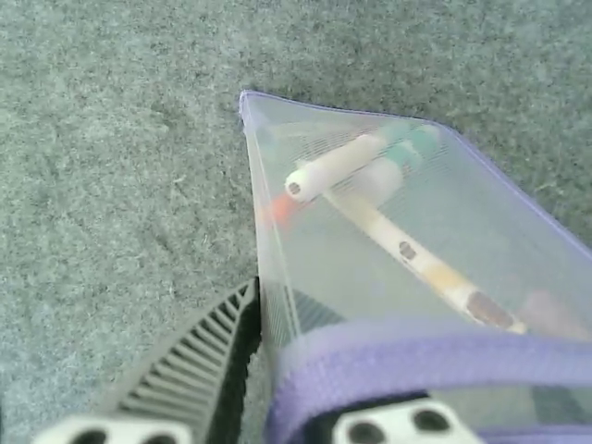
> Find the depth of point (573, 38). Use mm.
~280 millimeters
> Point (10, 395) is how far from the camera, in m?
~0.258 meters
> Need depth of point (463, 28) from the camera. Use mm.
~273 millimeters
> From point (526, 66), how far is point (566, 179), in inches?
~3.2 inches
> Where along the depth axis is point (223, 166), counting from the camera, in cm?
~26.3 centimeters
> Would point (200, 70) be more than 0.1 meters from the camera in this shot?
Yep
